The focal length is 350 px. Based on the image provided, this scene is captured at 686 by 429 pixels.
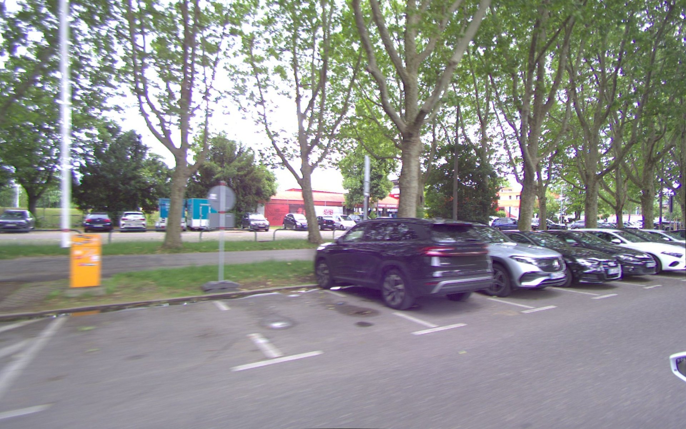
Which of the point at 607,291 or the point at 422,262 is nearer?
the point at 422,262

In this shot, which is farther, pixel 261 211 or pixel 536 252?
pixel 261 211

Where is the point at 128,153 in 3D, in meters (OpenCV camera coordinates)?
(-19.23, -5.43, 31.10)

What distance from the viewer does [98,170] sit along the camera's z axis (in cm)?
2879

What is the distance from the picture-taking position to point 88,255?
24.5ft

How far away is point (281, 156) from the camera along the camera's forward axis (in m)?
19.9

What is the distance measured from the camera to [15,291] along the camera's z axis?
7.57 meters

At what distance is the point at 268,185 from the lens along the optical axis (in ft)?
130

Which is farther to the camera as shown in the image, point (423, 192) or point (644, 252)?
point (423, 192)

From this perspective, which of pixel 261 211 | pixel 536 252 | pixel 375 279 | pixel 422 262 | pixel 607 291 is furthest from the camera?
pixel 261 211

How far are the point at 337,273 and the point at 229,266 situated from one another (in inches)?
169

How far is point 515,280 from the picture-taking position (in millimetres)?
7295

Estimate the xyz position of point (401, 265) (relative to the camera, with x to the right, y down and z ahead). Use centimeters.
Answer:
(99, 83, 625)

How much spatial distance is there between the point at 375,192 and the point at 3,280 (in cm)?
3634

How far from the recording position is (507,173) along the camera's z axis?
34417mm

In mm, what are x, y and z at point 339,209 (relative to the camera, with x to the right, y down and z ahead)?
(-744, -920, 45896)

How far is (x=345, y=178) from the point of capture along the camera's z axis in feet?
142

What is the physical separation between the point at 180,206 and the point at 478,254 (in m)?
13.4

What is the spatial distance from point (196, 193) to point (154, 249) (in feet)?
69.6

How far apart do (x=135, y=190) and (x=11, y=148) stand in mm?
8622

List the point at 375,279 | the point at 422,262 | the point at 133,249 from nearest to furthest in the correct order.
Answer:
the point at 422,262 → the point at 375,279 → the point at 133,249

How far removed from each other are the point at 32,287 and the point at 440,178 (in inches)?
900

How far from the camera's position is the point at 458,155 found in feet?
80.7
